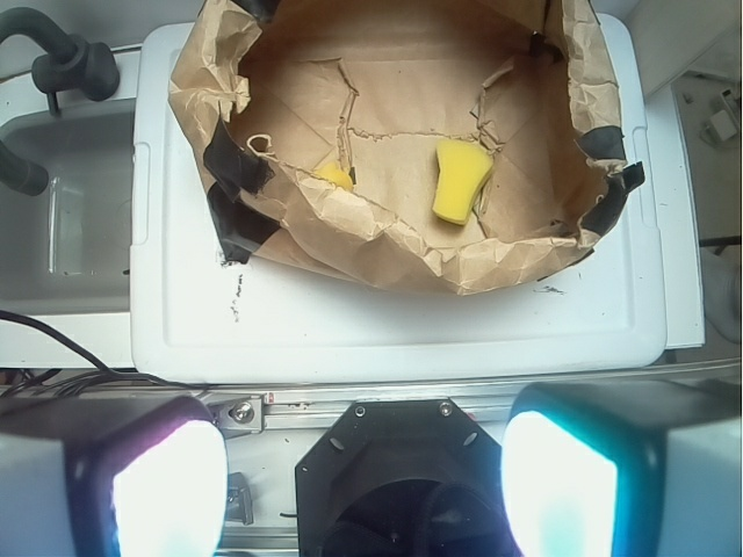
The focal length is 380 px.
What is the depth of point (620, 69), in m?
0.299
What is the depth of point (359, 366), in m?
0.288
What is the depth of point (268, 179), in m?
0.192
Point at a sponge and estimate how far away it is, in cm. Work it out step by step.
Pixel: (461, 181)
Edges: (459, 224), (466, 141)
Span in the image = sqrt((466 - 459)**2 + (224 - 141)**2) = 83 px
True span ~ 5.9 cm
Distance from the camera = focal length * true span / span in the image = 380 * 5.9 / 83 = 27.0 cm
